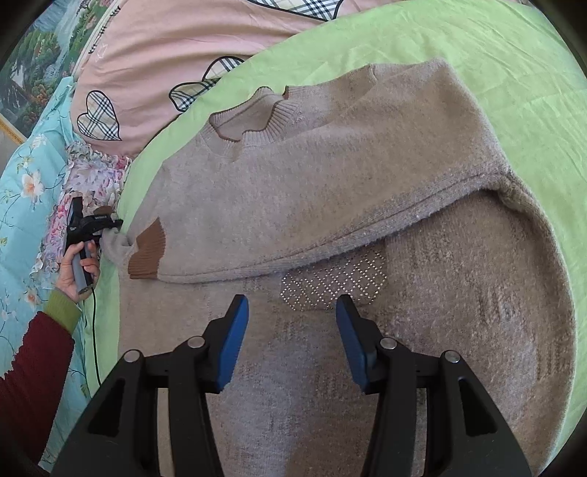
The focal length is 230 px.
Operator: How far does the beige knit sweater at (330,176) lie from the point of view of this shot? Tell me briefly.
Robot: The beige knit sweater at (330,176) sits 177 millimetres from the camera.
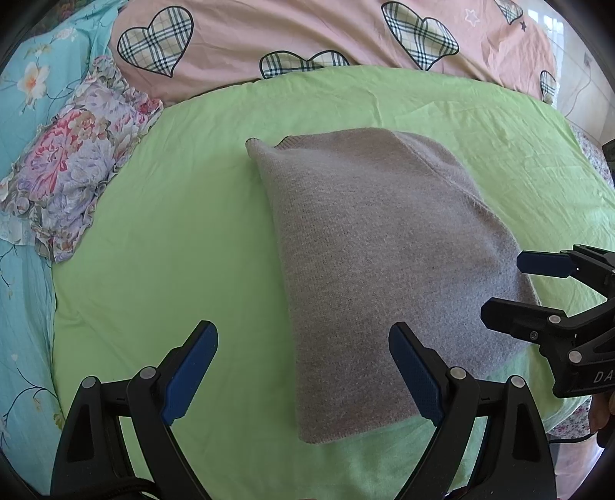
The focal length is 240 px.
Operator: How far does the grey knitted sweater at (380,265) lie from the point of view of this shot? Tell me briefly.
Robot: The grey knitted sweater at (380,265) sits 148 millimetres from the camera.
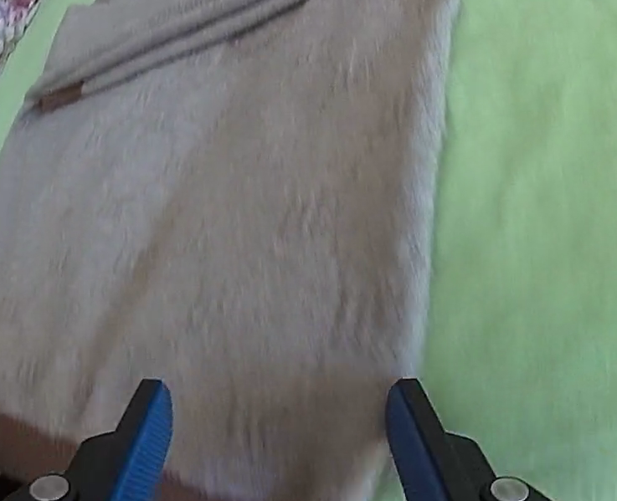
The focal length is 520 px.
Operator: How far does point (214,477) lie from the point of view of this shot? Tell me briefly.
Robot: Point (214,477) sits 148 millimetres from the camera.
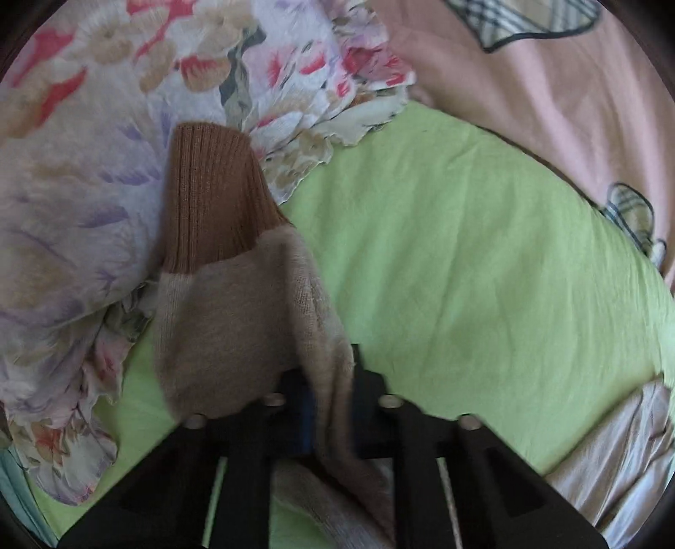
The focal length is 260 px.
Operator: How far does point (369,199) lie from the point of view of this shot? Tell me briefly.
Robot: Point (369,199) sits 142 millimetres from the camera.
